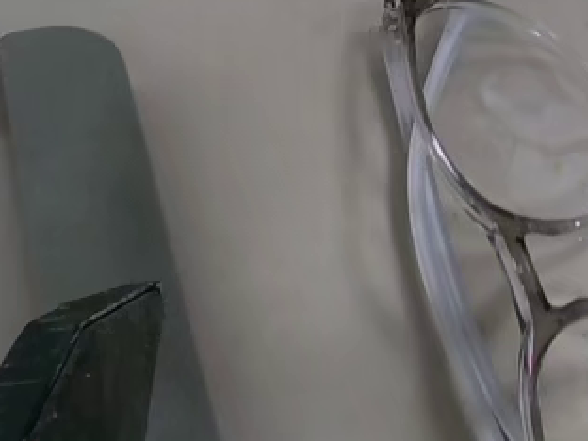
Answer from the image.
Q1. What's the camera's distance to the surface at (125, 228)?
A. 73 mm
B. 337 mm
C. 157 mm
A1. C. 157 mm

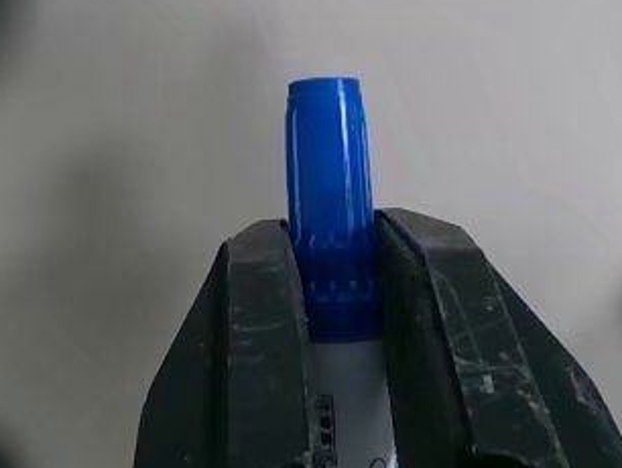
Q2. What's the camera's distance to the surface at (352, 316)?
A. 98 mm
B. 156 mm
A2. A. 98 mm

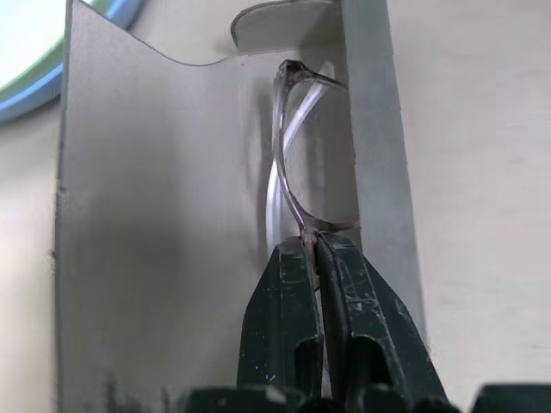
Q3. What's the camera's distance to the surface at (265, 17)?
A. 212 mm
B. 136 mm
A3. B. 136 mm

